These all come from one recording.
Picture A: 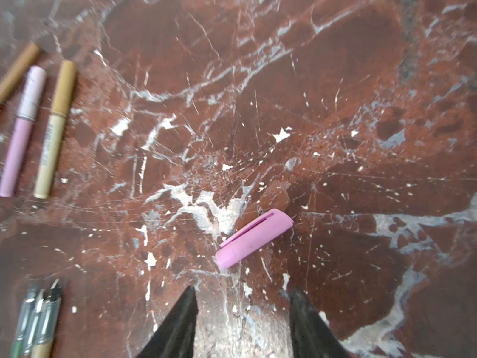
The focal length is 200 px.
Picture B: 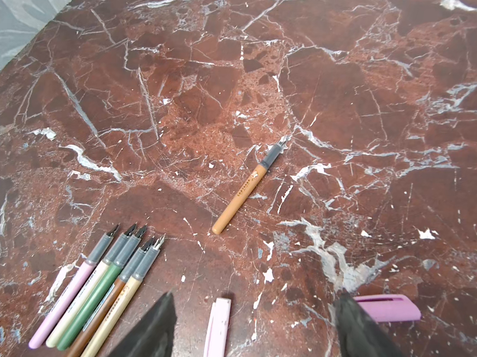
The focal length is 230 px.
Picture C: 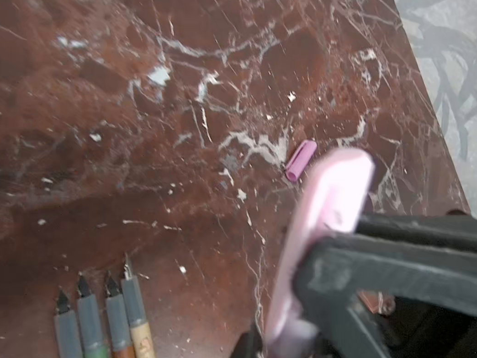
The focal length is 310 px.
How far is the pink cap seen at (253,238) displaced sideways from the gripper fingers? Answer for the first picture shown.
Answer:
11 millimetres to the right.
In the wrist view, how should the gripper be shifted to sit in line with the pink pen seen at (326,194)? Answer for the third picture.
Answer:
11 millimetres to the right, then 50 millimetres up.
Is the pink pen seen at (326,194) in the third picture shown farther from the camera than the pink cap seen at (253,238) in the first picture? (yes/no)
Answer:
No.
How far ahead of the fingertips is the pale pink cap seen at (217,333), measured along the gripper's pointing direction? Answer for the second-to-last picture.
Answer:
About 52 millimetres.
